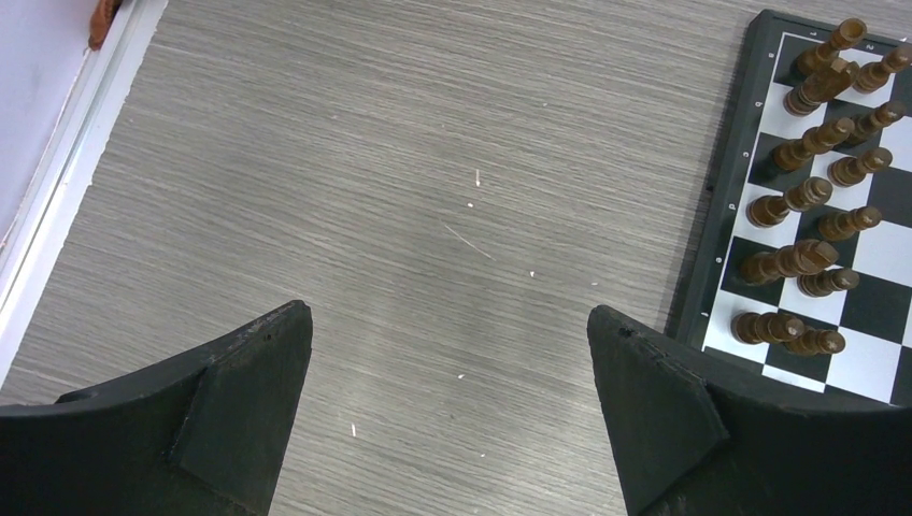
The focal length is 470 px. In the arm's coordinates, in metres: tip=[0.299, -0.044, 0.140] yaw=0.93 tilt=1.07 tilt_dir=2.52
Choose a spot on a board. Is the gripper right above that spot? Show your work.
Board: at (866, 371)
Going straight down, the gripper lands at: (459, 333)
Error right in the picture ≈ 0.213 m
Error up in the picture ≈ -0.022 m
Picture right, in the arm's axes = (cos(yaw), sin(yaw)) = (cos(0.93), sin(0.93)) = (0.598, 0.802)
Picture up, in the arm's axes = (-sin(yaw), cos(yaw)) = (-0.802, 0.598)
Move = error right × picture right + error up × picture up = 0.213 × (0.598, 0.802) + (-0.022) × (-0.802, 0.598) = (0.145, 0.158) m
Goal = tip + move = (0.299, -0.044) + (0.145, 0.158) = (0.444, 0.114) m
Distance to move = √(0.145² + 0.158²) = 0.214 m
Lined up (within 0.02 m)? 0.214 ≥ 0.02, so no
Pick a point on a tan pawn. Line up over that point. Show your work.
Tan pawn: at (840, 225)
Going straight down, the gripper lands at: (459, 333)
Error right in the picture ≈ 0.201 m
Error up in the picture ≈ 0.052 m
Picture right, in the arm's axes = (cos(yaw), sin(yaw)) = (cos(0.93), sin(0.93)) = (0.598, 0.802)
Picture up, in the arm's axes = (-sin(yaw), cos(yaw)) = (-0.802, 0.598)
Move = error right × picture right + error up × picture up = 0.201 × (0.598, 0.802) + 0.052 × (-0.802, 0.598) = (0.078, 0.192) m
Goal = tip + move = (0.299, -0.044) + (0.078, 0.192) = (0.377, 0.148) m
Distance to move = √(0.078² + 0.192²) = 0.207 m
Lined up before moving (within 0.02 m)? 0.207 ≥ 0.02, so no
